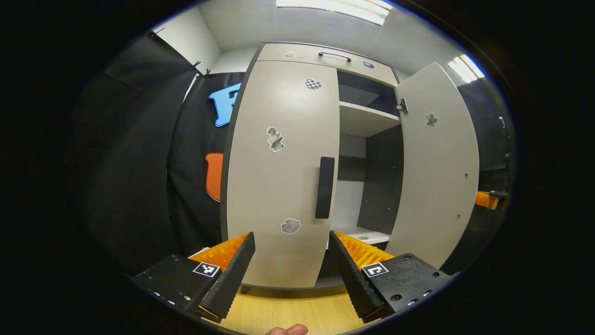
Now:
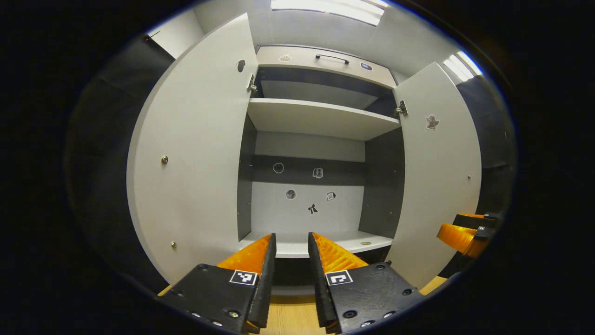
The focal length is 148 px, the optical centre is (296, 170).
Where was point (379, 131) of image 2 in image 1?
[380, 128]
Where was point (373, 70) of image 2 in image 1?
[375, 69]
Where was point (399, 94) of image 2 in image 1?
[400, 92]
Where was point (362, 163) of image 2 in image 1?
[362, 159]
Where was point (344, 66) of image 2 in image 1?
[346, 63]
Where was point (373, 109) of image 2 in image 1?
[374, 105]
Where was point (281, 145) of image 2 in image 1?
hidden
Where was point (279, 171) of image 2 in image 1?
hidden
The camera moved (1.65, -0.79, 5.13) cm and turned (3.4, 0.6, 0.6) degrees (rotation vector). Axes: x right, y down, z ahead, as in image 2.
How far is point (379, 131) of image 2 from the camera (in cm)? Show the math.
Match in image 1: (380, 128)
Lens distortion: too large to triangulate
Depth ≈ 41.3 cm
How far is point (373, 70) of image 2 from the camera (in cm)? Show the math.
Match in image 1: (375, 69)
Lens distortion: too large to triangulate
Depth ≈ 30.9 cm
